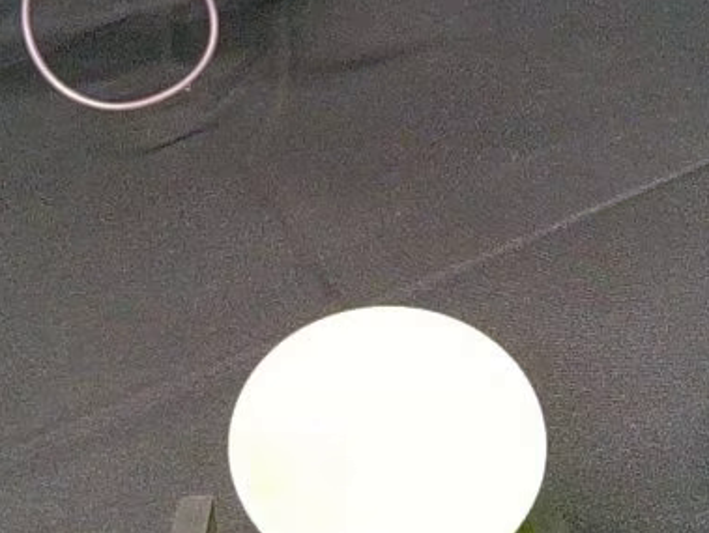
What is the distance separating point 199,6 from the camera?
1.485 ft

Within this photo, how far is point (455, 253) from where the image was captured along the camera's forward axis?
0.969ft

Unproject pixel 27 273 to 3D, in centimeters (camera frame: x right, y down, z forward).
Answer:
(-13.9, 0.3, 30.6)

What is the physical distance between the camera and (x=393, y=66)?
15.39 inches

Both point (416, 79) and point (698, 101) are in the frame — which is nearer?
point (698, 101)

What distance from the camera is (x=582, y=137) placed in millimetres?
339

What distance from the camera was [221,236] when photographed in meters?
0.312

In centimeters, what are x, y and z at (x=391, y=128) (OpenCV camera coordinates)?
(1.7, -6.6, 35.5)

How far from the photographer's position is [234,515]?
0.226 m

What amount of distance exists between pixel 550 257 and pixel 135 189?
18.6 cm

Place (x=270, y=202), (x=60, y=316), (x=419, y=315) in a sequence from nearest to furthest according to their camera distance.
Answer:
(x=419, y=315), (x=60, y=316), (x=270, y=202)

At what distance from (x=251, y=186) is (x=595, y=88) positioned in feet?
0.568

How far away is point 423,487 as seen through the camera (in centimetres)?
14.2

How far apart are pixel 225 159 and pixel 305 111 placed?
0.050 meters

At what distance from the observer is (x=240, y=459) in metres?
0.145

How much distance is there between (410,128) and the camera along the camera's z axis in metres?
0.354

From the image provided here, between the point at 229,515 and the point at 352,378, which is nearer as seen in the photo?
the point at 352,378

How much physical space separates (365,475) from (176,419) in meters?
0.126

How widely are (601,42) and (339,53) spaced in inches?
5.41

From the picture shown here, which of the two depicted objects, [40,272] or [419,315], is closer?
[419,315]

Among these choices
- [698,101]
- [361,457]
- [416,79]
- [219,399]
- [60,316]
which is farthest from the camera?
[416,79]

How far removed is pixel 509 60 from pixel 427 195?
0.365 feet

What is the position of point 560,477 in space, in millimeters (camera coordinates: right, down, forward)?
(63, 65, 228)
